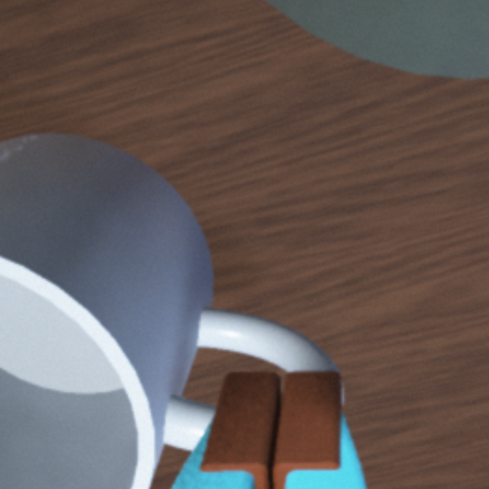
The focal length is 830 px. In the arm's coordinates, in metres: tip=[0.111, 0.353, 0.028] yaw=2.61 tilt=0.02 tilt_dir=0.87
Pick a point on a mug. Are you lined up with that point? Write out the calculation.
Mug: pixel (23, 376)
Spot straight below the gripper: (307, 218)
Gap right in the picture ≈ -0.082 m
Gap up in the picture ≈ -0.045 m
Picture right, in the arm's axes = (cos(yaw), sin(yaw)) = (cos(2.61), sin(2.61)) = (-0.862, 0.507)
Picture up, in the arm's axes = (-sin(yaw), cos(yaw)) = (-0.507, -0.862)
Move = gap right × picture right + gap up × picture up = -0.082 × (-0.862, 0.507) + (-0.045) × (-0.507, -0.862) = (0.093, -0.003) m
Goal = tip + move = (0.111, 0.353) + (0.093, -0.003) = (0.204, 0.350) m
Distance to move = √(0.093² + (-0.003)²) = 0.093 m
Lined up (within 0.02 m)? 0.093 ≥ 0.02, so no
